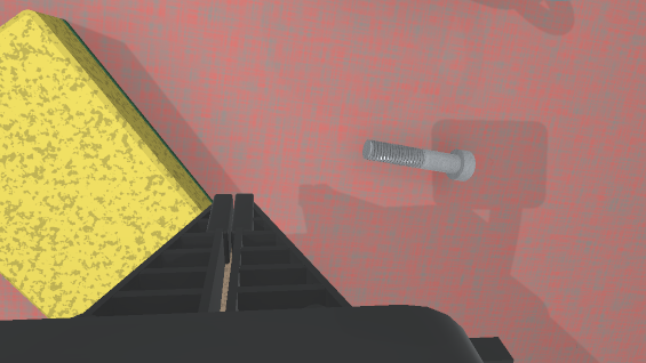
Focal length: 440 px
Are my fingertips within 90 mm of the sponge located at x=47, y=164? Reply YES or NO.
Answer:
YES
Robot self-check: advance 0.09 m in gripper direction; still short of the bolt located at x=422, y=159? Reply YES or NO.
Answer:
NO
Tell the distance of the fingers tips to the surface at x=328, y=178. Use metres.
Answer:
0.085 m
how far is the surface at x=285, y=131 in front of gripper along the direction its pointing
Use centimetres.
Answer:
7.1 cm
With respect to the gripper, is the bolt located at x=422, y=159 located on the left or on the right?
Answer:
right
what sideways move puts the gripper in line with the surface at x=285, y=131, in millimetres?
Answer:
20 mm to the right
